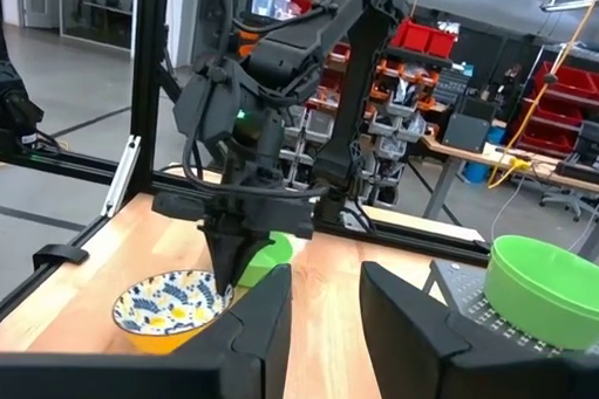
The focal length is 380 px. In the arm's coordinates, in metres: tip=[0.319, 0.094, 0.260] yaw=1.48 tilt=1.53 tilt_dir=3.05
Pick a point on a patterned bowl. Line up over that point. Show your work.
Patterned bowl: at (168, 308)
Going straight down, the gripper lands: below the image
Gap right in the image ≈ -0.106 m
Gap up in the image ≈ 0.255 m
Image right, in the arm's axes = (cos(yaw), sin(yaw)) = (cos(1.48), sin(1.48)) = (0.091, 0.996)
Image up, in the arm's axes = (-sin(yaw), cos(yaw)) = (-0.996, 0.091)
Move = gap right × image right + gap up × image up = -0.106 × (0.091, 0.996) + 0.255 × (-0.996, 0.091) = (-0.264, -0.082) m
New position = tip + move = (0.319, 0.094) + (-0.264, -0.082) = (0.055, 0.012) m
Length of the move = √((-0.264)² + (-0.082)²) = 0.276 m
Lined up already (within 0.02 m)? 0.276 ≥ 0.02, so no
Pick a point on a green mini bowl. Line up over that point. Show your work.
Green mini bowl: at (558, 297)
Going straight down, the gripper lands: below the image
Gap right in the image ≈ 0.232 m
Gap up in the image ≈ 0.165 m
Image right, in the arm's axes = (cos(yaw), sin(yaw)) = (cos(1.48), sin(1.48)) = (0.091, 0.996)
Image up, in the arm's axes = (-sin(yaw), cos(yaw)) = (-0.996, 0.091)
Move = gap right × image right + gap up × image up = 0.232 × (0.091, 0.996) + 0.165 × (-0.996, 0.091) = (-0.143, 0.246) m
New position = tip + move = (0.319, 0.094) + (-0.143, 0.246) = (0.176, 0.340) m
Length of the move = √((-0.143)² + 0.246²) = 0.285 m
Lined up already (within 0.02 m)? 0.285 ≥ 0.02, so no
